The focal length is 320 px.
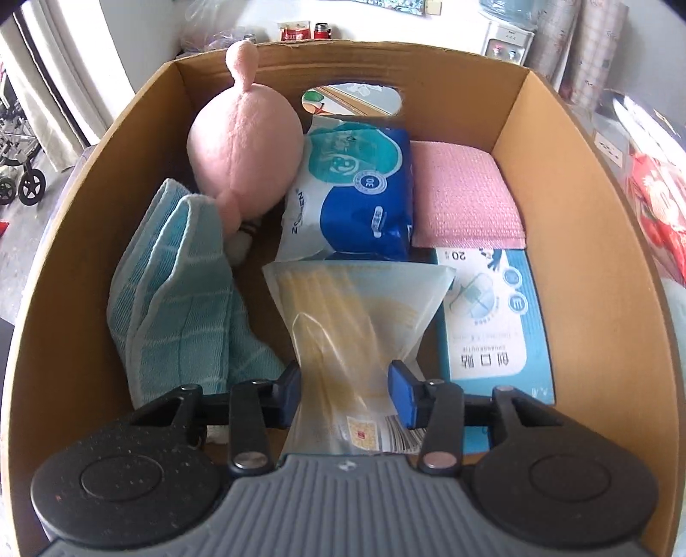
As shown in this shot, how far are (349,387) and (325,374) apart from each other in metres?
0.013

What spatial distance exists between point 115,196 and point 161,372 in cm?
10.6

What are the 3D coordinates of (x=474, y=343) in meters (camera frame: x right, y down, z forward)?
(0.078, 0.032, 0.182)

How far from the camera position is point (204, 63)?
0.583 feet

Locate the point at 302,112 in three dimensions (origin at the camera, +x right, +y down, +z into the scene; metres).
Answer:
(-0.033, -0.140, 0.223)

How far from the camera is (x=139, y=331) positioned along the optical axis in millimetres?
148

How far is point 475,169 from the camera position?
236 mm

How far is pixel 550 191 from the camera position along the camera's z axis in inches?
6.76

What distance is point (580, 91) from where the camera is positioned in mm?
1148

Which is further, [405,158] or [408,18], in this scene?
[408,18]

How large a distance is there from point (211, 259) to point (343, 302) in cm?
7.8

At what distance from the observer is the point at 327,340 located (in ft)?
0.513

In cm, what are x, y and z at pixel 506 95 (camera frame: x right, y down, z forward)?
(12.6, -15.4, 19.6)

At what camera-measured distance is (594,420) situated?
4.76 inches

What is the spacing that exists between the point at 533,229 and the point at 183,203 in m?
0.219

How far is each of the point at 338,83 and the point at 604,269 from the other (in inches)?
8.41

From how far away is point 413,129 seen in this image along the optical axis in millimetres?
240

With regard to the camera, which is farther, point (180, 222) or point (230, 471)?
point (180, 222)

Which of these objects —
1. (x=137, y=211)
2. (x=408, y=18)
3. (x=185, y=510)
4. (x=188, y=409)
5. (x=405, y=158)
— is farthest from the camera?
(x=408, y=18)

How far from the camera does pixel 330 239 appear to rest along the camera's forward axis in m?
0.189

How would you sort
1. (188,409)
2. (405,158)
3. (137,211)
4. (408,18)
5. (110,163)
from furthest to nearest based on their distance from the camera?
1. (408,18)
2. (405,158)
3. (137,211)
4. (110,163)
5. (188,409)

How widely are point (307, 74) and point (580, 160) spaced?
7.57 inches
